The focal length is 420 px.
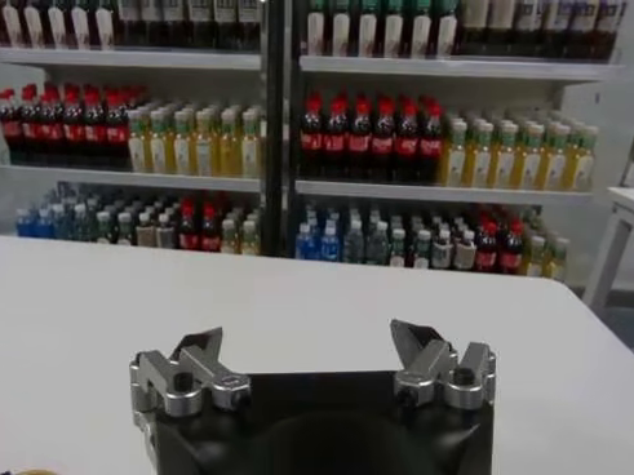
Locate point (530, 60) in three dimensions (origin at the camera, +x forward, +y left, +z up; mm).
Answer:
(1209, -597, 498)

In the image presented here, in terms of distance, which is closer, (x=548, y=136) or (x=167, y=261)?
(x=167, y=261)

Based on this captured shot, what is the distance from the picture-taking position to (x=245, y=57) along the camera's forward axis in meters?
1.219

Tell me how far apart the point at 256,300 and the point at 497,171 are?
101.3 centimetres

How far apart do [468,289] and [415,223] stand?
2.868 feet

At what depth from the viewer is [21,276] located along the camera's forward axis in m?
0.534

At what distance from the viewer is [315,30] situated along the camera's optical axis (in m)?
1.212

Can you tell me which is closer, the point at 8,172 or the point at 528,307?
the point at 528,307

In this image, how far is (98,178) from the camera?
1333mm

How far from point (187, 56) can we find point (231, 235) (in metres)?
0.560

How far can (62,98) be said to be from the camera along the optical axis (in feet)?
4.556

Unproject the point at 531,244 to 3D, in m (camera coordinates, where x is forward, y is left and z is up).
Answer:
(1.321, -0.656, -0.022)

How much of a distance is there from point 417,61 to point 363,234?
0.542 metres

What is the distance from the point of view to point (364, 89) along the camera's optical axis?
1.485 m

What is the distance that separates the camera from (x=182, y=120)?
1.299 m

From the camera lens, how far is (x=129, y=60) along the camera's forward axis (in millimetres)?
1225

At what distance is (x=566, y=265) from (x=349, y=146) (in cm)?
77.8

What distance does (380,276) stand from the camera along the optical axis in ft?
1.915

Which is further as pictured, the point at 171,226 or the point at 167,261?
the point at 171,226

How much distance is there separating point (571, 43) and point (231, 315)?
1242mm

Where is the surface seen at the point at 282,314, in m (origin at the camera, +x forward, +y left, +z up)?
(0.492, 0.041, -0.090)
